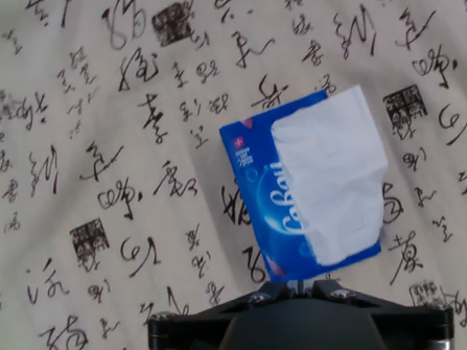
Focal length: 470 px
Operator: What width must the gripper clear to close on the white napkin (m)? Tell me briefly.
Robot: Something like 0.077 m.
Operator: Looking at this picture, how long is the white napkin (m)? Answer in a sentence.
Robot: I make the white napkin about 0.119 m.
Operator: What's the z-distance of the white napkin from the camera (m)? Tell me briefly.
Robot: Estimated at 0.367 m.
